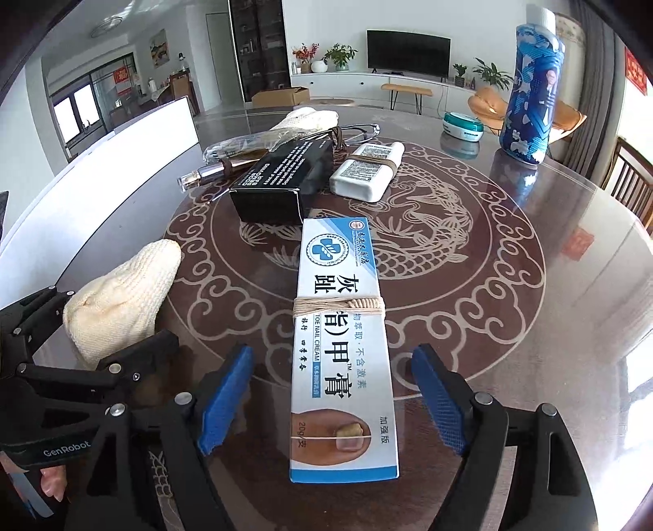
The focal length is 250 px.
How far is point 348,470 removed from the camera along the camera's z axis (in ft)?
0.233

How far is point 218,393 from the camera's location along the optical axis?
0.077 m

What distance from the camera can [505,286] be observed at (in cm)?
14.5

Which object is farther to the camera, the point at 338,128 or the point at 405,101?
the point at 405,101

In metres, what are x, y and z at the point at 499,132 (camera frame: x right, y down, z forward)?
(1.178, -1.030, 1.238)

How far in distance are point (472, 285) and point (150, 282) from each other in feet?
0.688

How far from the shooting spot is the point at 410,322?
0.135m

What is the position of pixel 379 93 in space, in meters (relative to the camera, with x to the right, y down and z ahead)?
(0.514, -1.981, 2.102)

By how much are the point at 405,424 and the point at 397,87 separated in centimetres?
264.3

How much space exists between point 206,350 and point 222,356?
0.012m

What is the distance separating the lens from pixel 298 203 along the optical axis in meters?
0.171

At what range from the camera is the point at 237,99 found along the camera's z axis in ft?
10.586

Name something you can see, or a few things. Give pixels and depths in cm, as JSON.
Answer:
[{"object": "pouch", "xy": [123, 294], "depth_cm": 11.2}, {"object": "blue-and-white toenail cream box", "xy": [343, 327], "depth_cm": 10.8}]

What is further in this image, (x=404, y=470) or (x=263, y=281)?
(x=263, y=281)

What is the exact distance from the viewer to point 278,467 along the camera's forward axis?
0.090 metres

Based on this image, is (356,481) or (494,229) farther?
(494,229)

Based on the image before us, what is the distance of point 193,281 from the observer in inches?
6.38

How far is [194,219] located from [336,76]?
2.881 meters
